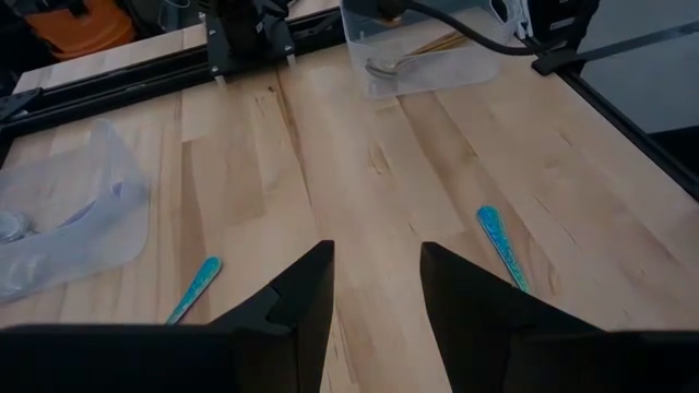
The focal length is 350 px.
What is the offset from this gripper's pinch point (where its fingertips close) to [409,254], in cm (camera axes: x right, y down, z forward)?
(4.2, 3.1, 21.3)

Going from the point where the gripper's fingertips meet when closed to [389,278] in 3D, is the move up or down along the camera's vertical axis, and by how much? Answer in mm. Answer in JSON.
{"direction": "down", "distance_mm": 51}

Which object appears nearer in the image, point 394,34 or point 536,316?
point 536,316

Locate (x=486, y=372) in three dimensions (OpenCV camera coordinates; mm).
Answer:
(26, 34, 68)

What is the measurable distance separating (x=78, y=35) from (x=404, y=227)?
8.195 feet

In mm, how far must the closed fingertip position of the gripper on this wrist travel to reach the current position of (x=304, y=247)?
240

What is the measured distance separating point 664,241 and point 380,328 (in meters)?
0.254

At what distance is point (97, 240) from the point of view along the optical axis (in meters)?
0.344

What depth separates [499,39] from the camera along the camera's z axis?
482mm

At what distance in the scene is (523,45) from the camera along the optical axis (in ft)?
1.561

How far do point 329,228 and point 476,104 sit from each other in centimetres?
23.6

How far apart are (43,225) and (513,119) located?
55.0 centimetres

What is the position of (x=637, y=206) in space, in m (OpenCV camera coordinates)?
(0.262, 0.007, 0.321)

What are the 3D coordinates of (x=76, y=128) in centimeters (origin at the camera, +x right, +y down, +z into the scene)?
(-39.0, -10.1, 49.6)

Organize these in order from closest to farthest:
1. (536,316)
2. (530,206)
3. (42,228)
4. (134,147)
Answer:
(536,316) < (530,206) < (42,228) < (134,147)

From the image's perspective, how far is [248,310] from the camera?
63mm

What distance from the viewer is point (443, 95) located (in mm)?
440

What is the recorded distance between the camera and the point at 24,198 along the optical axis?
0.428 metres

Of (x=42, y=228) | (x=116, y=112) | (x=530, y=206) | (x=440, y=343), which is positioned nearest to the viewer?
(x=440, y=343)

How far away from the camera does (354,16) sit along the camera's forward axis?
46.2 centimetres

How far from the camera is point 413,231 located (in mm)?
336

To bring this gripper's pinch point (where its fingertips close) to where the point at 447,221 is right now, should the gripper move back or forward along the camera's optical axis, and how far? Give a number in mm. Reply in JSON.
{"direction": "forward", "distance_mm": 229}

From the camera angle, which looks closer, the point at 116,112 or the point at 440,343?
the point at 440,343

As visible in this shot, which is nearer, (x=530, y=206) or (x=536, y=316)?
(x=536, y=316)

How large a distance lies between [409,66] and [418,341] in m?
0.340

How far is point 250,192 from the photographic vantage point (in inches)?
15.34

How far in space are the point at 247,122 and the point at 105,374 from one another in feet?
1.485
